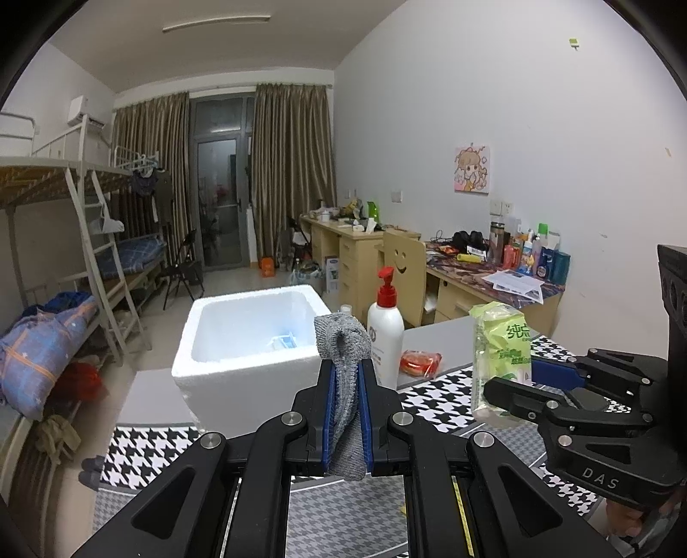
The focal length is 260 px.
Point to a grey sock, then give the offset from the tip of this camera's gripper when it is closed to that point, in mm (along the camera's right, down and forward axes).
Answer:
(343, 365), offset (-1, -4, -11)

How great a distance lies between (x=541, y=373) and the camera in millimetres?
138

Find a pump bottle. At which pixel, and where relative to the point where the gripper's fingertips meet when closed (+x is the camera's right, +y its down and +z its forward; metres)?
(385, 330), offset (0.054, 0.008, 0.223)

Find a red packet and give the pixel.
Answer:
[421, 363]

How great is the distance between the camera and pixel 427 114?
1605mm

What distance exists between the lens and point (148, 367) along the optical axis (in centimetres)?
148.2

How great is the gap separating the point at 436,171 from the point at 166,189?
10.241ft

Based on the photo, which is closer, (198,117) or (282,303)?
(282,303)

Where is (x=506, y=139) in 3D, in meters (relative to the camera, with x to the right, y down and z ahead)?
(0.897, -0.893, 1.075)

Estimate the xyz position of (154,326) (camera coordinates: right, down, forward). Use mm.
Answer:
(-1817, 265, 2027)

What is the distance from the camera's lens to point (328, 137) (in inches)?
132.69

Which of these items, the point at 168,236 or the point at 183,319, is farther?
the point at 168,236

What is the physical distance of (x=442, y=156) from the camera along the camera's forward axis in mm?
1601

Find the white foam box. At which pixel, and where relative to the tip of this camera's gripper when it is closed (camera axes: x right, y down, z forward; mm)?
(253, 338), offset (-134, 24, 238)

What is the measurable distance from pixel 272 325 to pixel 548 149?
4.717 feet

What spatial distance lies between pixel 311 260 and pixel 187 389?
2.744m

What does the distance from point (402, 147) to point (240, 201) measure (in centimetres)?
245.9

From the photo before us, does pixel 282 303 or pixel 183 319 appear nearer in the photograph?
pixel 282 303

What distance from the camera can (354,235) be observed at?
73.46 inches

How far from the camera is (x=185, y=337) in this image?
0.246 m

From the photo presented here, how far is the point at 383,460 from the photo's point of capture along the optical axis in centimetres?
6.6
